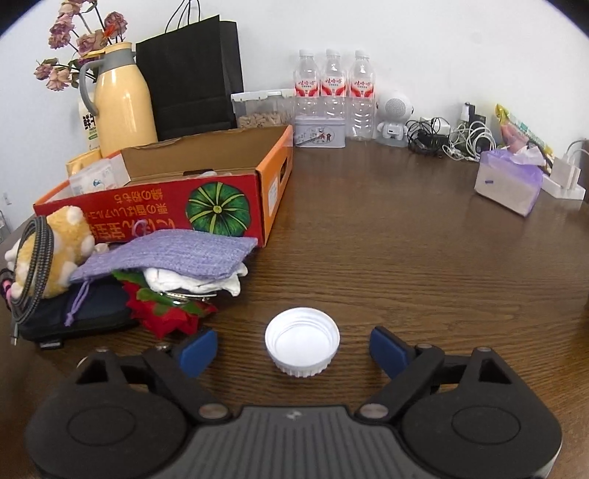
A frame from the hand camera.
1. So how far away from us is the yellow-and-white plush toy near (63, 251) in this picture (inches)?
Looks like 6.3 in.
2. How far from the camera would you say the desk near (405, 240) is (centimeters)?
25.0 cm from the camera.
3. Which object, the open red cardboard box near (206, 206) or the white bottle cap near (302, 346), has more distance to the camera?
That would be the open red cardboard box.
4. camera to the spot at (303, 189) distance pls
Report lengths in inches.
13.8 in, roughly.
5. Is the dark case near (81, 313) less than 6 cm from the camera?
No
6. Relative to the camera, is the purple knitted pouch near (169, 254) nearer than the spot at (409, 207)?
Yes
